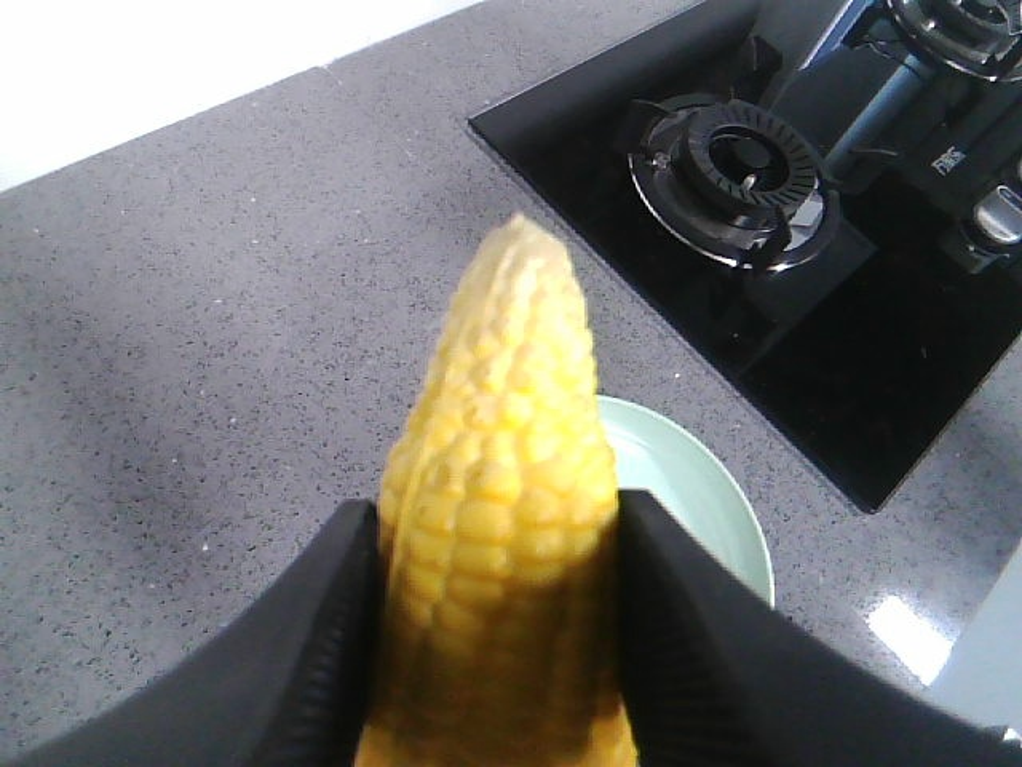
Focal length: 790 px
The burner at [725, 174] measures 17 centimetres across.
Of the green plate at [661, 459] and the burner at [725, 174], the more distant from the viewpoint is the burner.
